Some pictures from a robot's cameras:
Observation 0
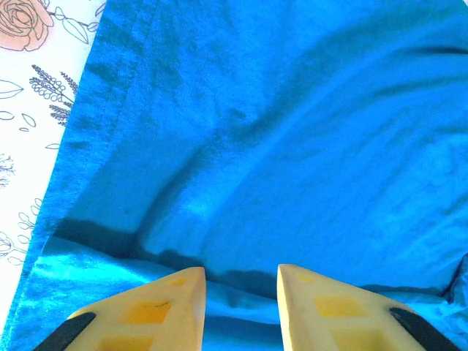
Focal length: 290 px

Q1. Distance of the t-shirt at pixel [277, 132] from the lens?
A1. around 177mm

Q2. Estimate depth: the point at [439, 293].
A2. around 331mm

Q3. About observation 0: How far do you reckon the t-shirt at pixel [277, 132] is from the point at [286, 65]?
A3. around 41mm

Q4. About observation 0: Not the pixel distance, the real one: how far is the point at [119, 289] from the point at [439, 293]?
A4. around 359mm

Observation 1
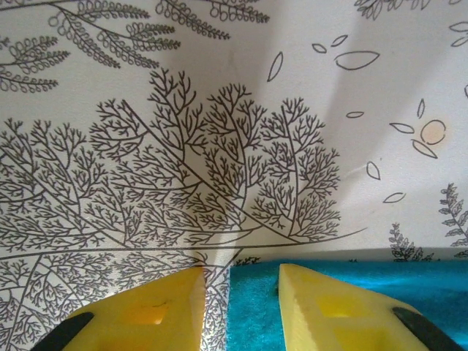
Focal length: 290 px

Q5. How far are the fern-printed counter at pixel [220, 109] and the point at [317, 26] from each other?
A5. around 31mm

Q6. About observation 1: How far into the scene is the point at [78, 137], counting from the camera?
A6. around 75mm

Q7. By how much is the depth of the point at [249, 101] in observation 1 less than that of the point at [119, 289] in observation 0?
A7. 74mm

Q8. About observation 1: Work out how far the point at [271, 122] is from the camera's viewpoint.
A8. around 77mm

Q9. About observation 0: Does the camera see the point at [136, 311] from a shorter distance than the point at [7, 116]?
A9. yes

